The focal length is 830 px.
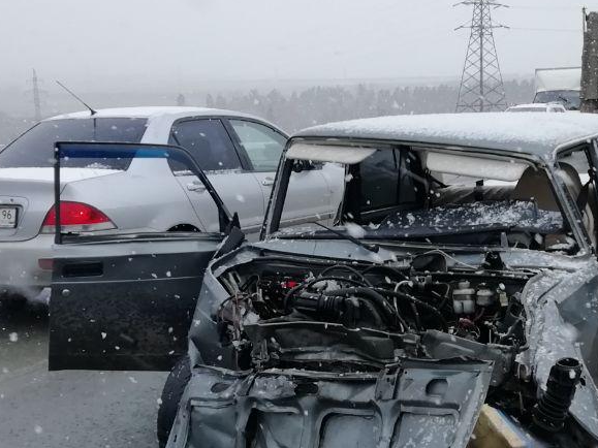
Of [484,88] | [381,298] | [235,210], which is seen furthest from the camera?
[484,88]

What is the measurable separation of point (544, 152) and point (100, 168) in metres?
3.85

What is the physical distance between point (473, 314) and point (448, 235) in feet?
2.34

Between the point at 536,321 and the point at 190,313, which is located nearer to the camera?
the point at 536,321

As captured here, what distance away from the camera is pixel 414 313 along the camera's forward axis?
3387mm

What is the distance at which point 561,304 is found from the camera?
313 cm

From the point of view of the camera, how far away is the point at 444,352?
9.82ft

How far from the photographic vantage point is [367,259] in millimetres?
3802

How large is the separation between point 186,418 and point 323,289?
2.58ft

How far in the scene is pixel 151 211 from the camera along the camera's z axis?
21.3 ft

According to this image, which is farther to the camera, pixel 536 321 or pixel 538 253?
pixel 538 253

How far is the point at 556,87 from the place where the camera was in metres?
30.2

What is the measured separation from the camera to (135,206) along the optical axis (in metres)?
6.41

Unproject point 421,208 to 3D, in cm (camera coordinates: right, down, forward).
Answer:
(74, -9, 491)

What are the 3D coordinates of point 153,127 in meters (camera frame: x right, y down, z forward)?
(-1.18, -0.78, 7.07)

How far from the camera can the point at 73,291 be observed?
14.3 ft

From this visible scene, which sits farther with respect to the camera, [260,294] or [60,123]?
[60,123]

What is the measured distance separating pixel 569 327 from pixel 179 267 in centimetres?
212

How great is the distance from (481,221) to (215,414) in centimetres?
162

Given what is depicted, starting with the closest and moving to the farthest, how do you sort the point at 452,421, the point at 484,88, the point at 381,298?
the point at 452,421 → the point at 381,298 → the point at 484,88

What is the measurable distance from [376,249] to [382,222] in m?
0.57

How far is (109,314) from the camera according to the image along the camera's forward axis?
4.34 m

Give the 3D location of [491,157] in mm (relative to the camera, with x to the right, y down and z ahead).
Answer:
(912, -315, 3885)
